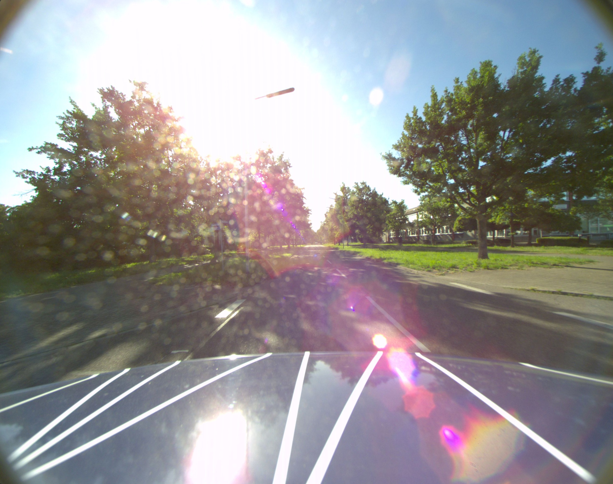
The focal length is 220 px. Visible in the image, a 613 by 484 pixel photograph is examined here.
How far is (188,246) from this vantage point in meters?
29.5

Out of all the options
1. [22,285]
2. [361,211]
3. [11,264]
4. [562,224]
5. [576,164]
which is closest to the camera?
[576,164]

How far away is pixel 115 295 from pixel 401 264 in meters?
13.6

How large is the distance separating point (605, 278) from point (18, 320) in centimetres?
1751

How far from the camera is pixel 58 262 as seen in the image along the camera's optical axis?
13.3m

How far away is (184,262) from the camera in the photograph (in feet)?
60.0

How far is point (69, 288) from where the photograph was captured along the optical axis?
864 cm

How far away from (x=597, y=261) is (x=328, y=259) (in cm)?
1549

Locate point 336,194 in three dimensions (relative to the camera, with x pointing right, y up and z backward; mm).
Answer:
(6294, 10812, -46315)

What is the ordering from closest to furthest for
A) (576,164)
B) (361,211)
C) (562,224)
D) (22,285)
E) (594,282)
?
(594,282) → (576,164) → (22,285) → (562,224) → (361,211)

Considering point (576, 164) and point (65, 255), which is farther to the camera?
point (65, 255)

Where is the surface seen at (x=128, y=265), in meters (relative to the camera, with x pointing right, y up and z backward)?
(-13.59, -1.61, -16.31)

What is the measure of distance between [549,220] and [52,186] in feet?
117

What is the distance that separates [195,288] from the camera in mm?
8213

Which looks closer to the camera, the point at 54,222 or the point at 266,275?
the point at 266,275

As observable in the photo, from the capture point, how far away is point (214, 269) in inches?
523

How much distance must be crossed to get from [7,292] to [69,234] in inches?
298

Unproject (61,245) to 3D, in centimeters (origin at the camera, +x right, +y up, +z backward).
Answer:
(-1553, -5, -1359)

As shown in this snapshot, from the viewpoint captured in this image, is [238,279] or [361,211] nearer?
[238,279]

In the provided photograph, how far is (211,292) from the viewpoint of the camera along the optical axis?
771 centimetres

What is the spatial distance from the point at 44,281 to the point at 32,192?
5.79 meters

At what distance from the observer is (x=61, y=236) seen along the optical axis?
13689mm

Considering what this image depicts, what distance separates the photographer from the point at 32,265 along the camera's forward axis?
41.4 feet
